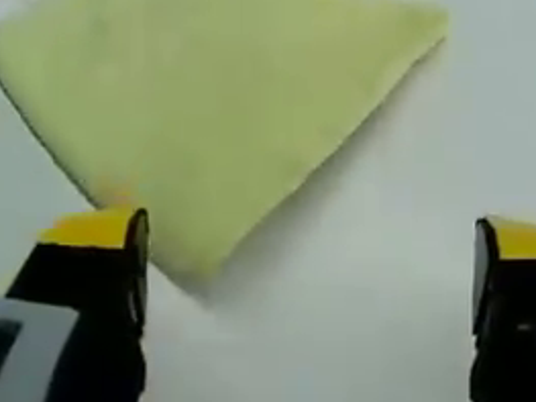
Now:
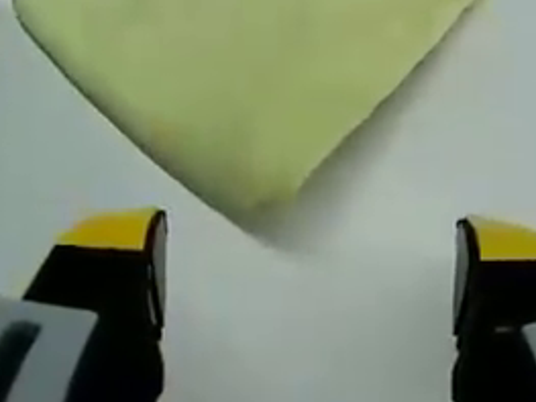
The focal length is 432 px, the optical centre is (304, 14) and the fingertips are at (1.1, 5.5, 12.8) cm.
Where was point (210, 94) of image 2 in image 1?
[158, 149]
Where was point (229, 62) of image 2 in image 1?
[178, 114]
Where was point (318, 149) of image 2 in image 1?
[250, 219]
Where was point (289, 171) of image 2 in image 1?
[220, 240]
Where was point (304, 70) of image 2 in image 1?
[249, 126]
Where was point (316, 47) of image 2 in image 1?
[264, 102]
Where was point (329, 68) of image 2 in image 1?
[273, 125]
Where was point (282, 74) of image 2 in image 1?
[227, 130]
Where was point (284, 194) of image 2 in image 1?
[209, 265]
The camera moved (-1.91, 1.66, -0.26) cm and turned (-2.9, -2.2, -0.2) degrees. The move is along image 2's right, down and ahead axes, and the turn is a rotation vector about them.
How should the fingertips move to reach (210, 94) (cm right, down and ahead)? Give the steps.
Match in image 1: (158, 149)
Lens distortion: too large to triangulate
Depth ≈ 20.2 cm
Right of the camera ≈ -4.5 cm
Down from the camera ≈ 3.9 cm
Offset = (right, down, depth) − fingertips = (-4.5, 3.9, 20.2) − (1.1, 5.5, 12.8) = (-5.6, -1.6, 7.4) cm
Would the fingertips close on that exact spot? no
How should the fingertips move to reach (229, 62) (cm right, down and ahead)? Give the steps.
Match in image 1: (178, 114)
Lens distortion: too large to triangulate
Depth ≈ 22.2 cm
Right of the camera = (x − centre x) × depth / focal length = (229 − 304) × 22.2 / 432 = -3.9 cm
Down from the camera = (y − centre y) × depth / focal length = (62 − 14) × 22.2 / 432 = 2.5 cm
Offset = (right, down, depth) − fingertips = (-3.9, 2.5, 22.2) − (1.1, 5.5, 12.8) = (-5.0, -3.0, 9.4) cm
Would the fingertips close on that exact spot? no
